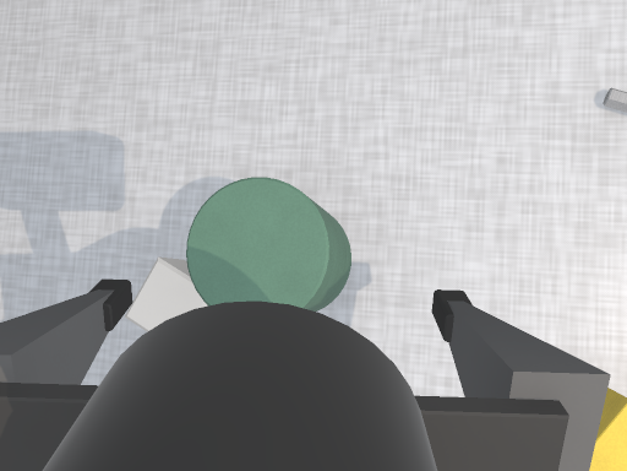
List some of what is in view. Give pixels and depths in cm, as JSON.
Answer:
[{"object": "cube", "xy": [164, 294], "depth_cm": 23.4}, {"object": "cylinder", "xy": [267, 247], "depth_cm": 19.1}]

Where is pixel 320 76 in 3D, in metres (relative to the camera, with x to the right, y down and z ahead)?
(0.003, -0.074, 0.261)

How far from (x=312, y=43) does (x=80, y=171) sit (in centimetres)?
13.1

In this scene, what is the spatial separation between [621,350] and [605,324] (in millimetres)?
12

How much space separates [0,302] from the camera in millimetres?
282

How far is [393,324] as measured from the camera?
0.244m

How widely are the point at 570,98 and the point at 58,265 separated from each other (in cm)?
25.1

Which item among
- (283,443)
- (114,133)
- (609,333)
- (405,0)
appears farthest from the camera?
(114,133)

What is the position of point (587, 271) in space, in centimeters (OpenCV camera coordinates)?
(11.4, 1.5, 23.2)

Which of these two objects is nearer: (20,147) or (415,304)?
(415,304)

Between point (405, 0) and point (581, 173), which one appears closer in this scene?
point (581, 173)

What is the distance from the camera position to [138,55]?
0.279 meters

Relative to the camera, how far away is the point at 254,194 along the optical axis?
193mm

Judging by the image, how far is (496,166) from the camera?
0.794ft

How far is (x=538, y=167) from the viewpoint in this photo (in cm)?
23.9

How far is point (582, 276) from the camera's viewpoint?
9.12 inches

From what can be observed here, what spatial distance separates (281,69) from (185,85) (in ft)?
0.158

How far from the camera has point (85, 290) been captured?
273 millimetres
